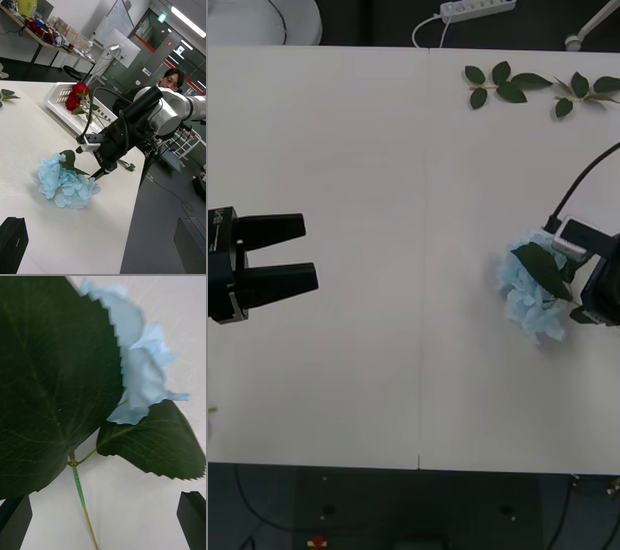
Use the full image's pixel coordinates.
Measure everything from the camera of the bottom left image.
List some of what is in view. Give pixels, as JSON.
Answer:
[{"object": "stem", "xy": [81, 494]}]

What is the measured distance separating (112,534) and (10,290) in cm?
23.1

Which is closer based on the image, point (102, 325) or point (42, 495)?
point (102, 325)

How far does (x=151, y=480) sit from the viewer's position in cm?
17.9

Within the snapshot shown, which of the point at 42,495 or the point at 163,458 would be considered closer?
the point at 163,458

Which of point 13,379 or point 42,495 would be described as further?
point 42,495

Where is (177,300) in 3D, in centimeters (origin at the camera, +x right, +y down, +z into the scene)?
(7.0, -10.4, 15.3)

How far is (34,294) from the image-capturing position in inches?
3.17

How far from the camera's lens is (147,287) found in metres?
0.15

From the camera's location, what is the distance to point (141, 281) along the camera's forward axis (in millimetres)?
149

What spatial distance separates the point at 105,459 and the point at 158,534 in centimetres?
11.1

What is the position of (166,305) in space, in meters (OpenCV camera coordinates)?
(0.060, -0.099, 0.153)

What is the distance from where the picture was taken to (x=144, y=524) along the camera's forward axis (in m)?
0.19

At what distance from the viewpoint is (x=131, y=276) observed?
0.485 feet

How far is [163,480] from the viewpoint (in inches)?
7.09

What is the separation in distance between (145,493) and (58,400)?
0.503ft

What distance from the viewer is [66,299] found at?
0.08 m
